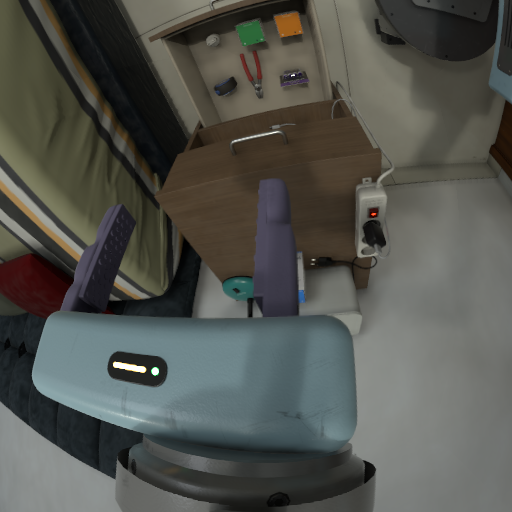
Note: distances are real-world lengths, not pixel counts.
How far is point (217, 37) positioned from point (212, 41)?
24mm

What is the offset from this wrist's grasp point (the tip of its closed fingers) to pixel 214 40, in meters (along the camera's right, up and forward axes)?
(-0.122, 0.595, 0.449)

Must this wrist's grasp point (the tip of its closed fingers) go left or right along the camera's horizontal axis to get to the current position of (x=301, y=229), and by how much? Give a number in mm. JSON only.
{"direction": "right", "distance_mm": 99}

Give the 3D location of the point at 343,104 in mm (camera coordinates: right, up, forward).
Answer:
(225, 390, 565)

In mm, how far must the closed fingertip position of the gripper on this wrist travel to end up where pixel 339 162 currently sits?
362

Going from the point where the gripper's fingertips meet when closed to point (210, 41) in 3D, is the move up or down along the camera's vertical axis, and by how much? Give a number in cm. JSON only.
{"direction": "up", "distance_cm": 59.4}

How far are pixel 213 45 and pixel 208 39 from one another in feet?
0.084

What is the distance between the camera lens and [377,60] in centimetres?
67.0

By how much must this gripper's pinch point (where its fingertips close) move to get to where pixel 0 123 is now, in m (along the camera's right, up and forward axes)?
(-0.505, 0.232, 0.168)

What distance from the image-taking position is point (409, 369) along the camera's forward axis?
61.4 centimetres

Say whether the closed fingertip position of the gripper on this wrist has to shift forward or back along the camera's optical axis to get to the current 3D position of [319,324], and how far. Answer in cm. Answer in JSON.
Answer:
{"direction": "back", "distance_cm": 6.0}

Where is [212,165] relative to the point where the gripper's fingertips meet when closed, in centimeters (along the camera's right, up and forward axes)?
(-9.3, 16.0, 40.0)

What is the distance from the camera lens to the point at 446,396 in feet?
1.729

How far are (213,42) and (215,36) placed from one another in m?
0.026

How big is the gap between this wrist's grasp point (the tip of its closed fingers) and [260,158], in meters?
0.398

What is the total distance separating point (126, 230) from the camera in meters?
0.125

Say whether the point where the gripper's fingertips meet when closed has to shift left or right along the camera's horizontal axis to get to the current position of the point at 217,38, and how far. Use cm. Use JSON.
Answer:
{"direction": "left", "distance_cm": 11.6}

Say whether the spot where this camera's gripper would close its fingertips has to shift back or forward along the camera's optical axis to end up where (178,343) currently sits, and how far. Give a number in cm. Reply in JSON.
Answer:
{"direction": "back", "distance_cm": 5.7}

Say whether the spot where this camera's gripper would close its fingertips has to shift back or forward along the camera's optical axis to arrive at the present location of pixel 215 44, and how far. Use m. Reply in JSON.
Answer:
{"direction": "forward", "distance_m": 0.474}

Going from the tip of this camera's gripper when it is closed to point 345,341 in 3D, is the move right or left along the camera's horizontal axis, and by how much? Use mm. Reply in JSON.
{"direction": "right", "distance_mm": 17}
